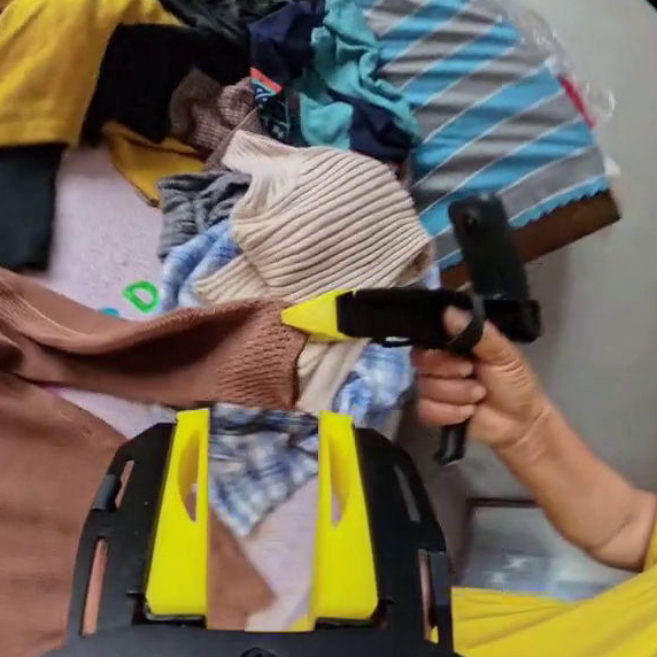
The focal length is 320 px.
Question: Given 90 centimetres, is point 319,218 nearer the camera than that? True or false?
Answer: True.

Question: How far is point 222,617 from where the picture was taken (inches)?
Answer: 8.5 inches from the camera.

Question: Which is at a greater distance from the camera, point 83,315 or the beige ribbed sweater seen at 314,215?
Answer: The beige ribbed sweater seen at 314,215, it's more distant.

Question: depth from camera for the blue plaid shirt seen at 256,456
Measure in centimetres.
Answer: Around 32.7 centimetres.

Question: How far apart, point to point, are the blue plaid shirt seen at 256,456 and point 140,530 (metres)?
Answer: About 0.286 metres.

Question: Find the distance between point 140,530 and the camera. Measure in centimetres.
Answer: Somewhere near 5.8 centimetres.

